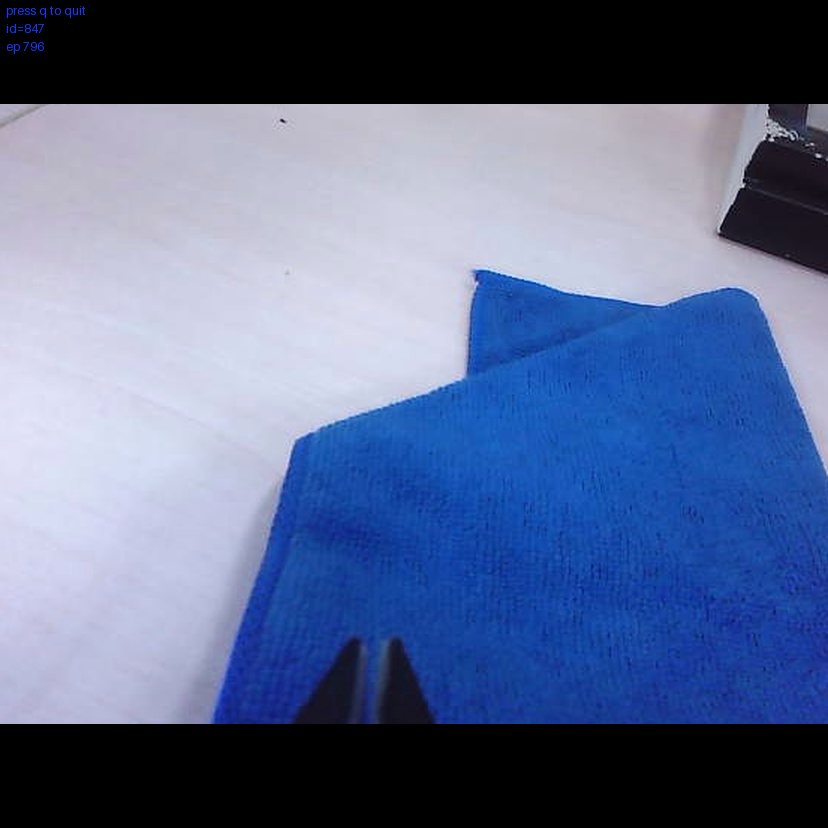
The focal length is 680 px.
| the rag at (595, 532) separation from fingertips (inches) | 4.2 |
